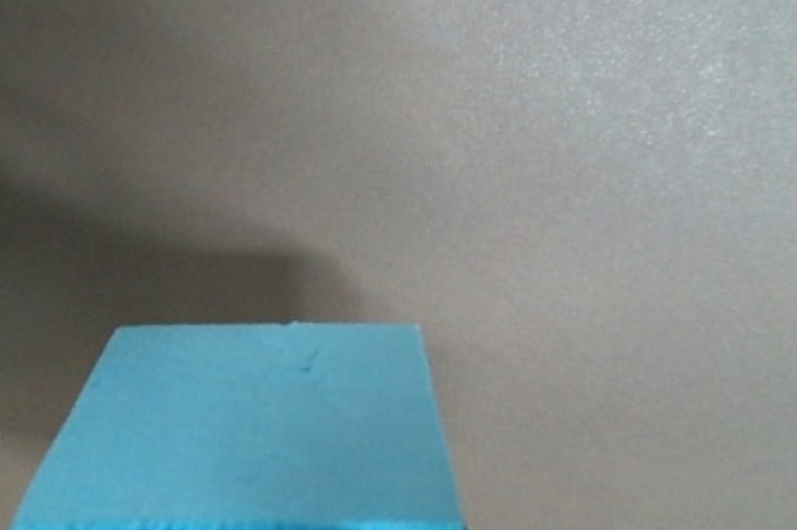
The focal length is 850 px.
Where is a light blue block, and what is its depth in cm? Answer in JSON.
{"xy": [239, 528], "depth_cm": 10.5}
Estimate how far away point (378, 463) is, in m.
0.118
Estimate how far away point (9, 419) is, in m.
0.220
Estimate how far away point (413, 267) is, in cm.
20.6
